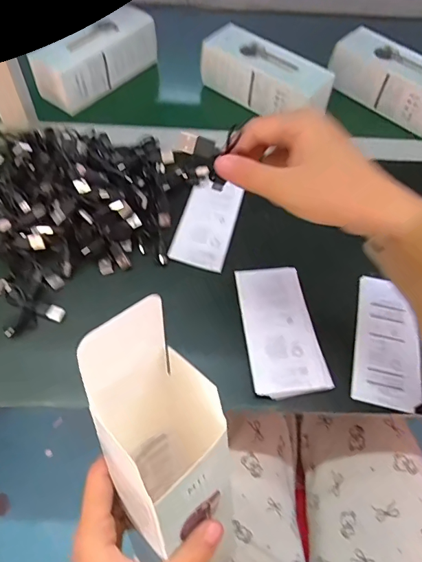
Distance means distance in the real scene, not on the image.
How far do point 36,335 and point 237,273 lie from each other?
0.20m

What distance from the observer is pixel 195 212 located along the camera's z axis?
1.546 feet

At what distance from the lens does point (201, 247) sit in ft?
1.47

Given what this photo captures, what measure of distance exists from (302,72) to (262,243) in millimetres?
232

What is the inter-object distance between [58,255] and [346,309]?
11.43 inches

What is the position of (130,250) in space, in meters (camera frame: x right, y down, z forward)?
(-0.083, -0.031, 0.441)

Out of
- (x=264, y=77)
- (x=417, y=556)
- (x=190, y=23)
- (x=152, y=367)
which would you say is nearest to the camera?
(x=152, y=367)

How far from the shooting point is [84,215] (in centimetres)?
39.2

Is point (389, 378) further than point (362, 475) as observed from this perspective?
No

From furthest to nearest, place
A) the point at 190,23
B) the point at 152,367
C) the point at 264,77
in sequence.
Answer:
1. the point at 190,23
2. the point at 264,77
3. the point at 152,367

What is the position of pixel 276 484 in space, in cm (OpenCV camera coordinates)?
(7.4, 22.9, 48.2)

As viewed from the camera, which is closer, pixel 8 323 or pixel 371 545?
pixel 8 323

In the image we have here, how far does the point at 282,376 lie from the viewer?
1.235ft

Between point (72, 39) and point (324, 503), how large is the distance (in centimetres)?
64.2

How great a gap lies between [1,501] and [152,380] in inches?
37.79

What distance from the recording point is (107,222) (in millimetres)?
412

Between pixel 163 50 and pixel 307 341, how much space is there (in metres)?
0.63

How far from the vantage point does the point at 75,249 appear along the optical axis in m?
0.42

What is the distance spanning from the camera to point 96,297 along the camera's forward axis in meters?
0.42

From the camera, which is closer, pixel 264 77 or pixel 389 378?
pixel 389 378

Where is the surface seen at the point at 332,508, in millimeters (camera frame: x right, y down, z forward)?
(138, 257, 484)

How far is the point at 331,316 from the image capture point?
414 mm

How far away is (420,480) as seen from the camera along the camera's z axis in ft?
1.54
